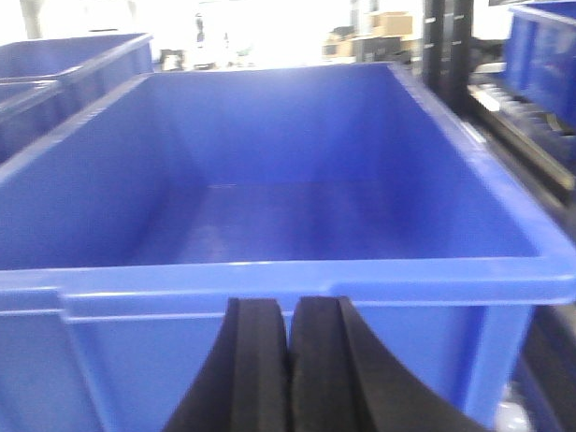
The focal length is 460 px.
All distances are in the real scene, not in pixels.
The distance from point (417, 285) to point (95, 134) is 36.9 cm.
A straight line from point (383, 291) to point (419, 324) would be 3.4 cm long.
When point (419, 324) and point (304, 121) are compared by distance to the camera, the closer is point (419, 324).
The distance from the camera to point (539, 215) is 24.4 cm.
Of point (417, 285) and point (95, 134), the one with the larger depth is point (95, 134).
